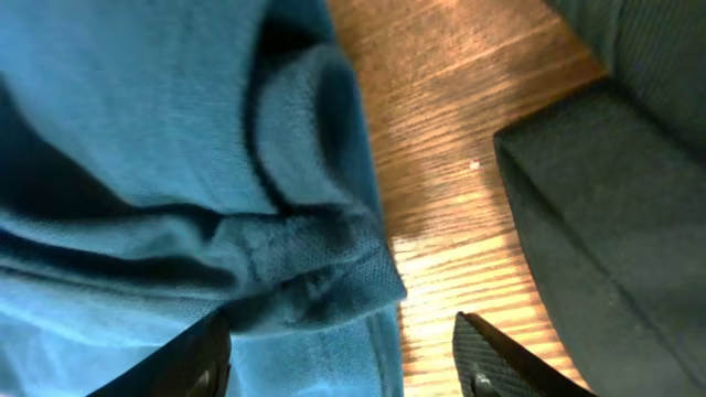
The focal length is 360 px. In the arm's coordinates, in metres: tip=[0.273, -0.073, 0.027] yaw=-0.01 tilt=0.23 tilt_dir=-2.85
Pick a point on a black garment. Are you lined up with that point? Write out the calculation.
Black garment: pixel (601, 161)
Where the gripper would land: (364, 274)
Gap right in the picture ≈ 0.053 m
Gap up in the picture ≈ 0.047 m
Picture right, in the arm's axes = (cos(yaw), sin(yaw)) = (cos(-0.01), sin(-0.01)) = (1.000, -0.010)
Picture up, in the arm's axes = (-sin(yaw), cos(yaw)) = (0.010, 1.000)
Move = gap right × picture right + gap up × picture up = 0.053 × (1.000, -0.010) + 0.047 × (0.010, 1.000) = (0.053, 0.046) m
New position = tip + move = (0.273, -0.073) + (0.053, 0.046) = (0.326, -0.027) m
Length of the move = √(0.053² + 0.046²) = 0.070 m
Lined up (within 0.02 m)? 0.070 ≥ 0.02, so no
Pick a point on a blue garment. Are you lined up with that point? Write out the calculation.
Blue garment: pixel (170, 215)
Where the gripper would land: (364, 274)
Gap right in the picture ≈ -0.067 m
Gap up in the picture ≈ 0.013 m
Picture right, in the arm's axes = (cos(yaw), sin(yaw)) = (cos(-0.01), sin(-0.01)) = (1.000, -0.010)
Picture up, in the arm's axes = (-sin(yaw), cos(yaw)) = (0.010, 1.000)
Move = gap right × picture right + gap up × picture up = -0.067 × (1.000, -0.010) + 0.013 × (0.010, 1.000) = (-0.067, 0.014) m
New position = tip + move = (0.273, -0.073) + (-0.067, 0.014) = (0.206, -0.059) m
Length of the move = √((-0.067)² + 0.014²) = 0.068 m
Lined up (within 0.02 m)? 0.068 ≥ 0.02, so no
